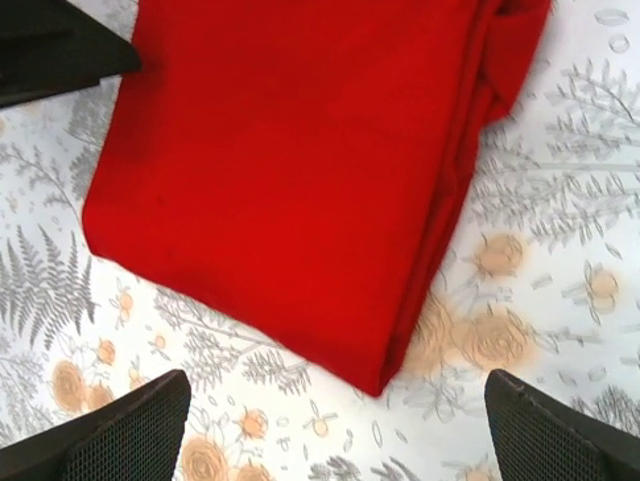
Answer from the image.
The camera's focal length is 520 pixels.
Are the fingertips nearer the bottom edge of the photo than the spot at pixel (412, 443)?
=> No.
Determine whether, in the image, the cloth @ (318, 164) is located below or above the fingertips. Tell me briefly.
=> In the image, the cloth @ (318, 164) is above the fingertips.
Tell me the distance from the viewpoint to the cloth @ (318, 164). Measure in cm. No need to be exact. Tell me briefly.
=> Approximately 26 cm.
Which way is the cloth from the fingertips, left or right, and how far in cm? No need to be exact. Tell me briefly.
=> Close to 1 cm to the left.
